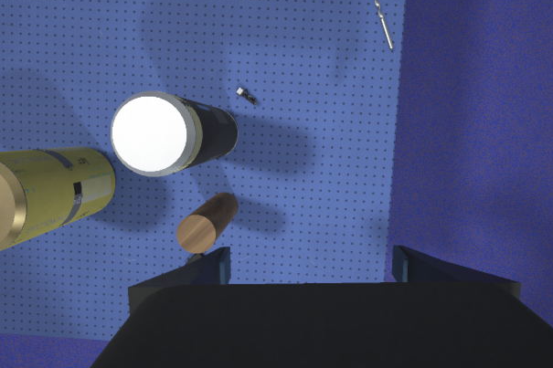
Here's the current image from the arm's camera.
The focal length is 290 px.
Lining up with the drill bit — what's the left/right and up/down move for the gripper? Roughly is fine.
8 cm right, 17 cm up

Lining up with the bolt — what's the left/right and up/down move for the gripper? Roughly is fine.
6 cm left, 9 cm up

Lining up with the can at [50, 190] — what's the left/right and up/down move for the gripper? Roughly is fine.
20 cm left, 1 cm up

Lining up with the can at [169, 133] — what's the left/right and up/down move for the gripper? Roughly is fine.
8 cm left, 6 cm up

